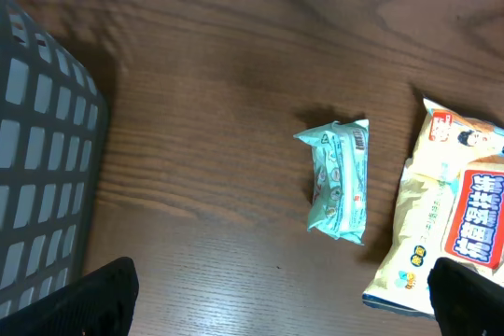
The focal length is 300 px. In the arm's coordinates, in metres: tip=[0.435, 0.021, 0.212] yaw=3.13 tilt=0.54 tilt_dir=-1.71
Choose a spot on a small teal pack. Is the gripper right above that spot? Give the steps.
Small teal pack: pixel (337, 140)
Going straight down, the gripper lands at: (262, 218)
Gap right in the image ≈ 0.066 m
Gap up in the image ≈ 0.075 m
Image right, in the arm's axes = (cos(yaw), sin(yaw)) = (cos(3.13), sin(3.13)) = (-1.000, 0.012)
Image up, in the arm's axes = (-sin(yaw), cos(yaw)) = (-0.012, -1.000)
Move = gap right × image right + gap up × image up = 0.066 × (-1.000, 0.012) + 0.075 × (-0.012, -1.000) = (-0.067, -0.074) m
Goal = tip + move = (0.435, 0.021) + (-0.067, -0.074) = (0.368, -0.053) m
Distance to move = √((-0.067)² + (-0.074)²) = 0.100 m
Lined up (within 0.02 m)? 0.100 ≥ 0.02, so no
